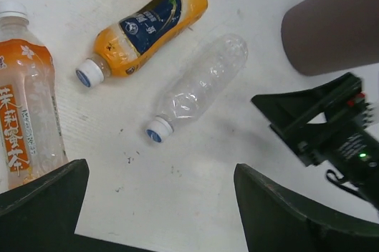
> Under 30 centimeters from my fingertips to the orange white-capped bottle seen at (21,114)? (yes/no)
Yes.
